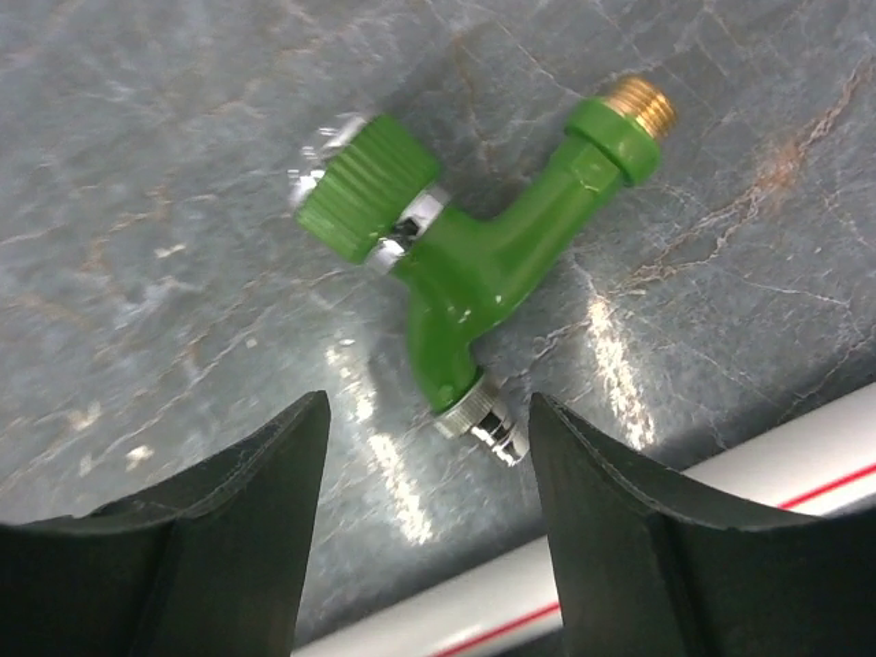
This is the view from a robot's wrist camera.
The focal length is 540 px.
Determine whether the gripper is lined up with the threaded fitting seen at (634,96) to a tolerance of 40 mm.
nope
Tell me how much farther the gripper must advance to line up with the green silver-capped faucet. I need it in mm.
about 32 mm
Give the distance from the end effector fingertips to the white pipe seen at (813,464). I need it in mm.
about 106 mm
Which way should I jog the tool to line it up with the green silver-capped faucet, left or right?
left
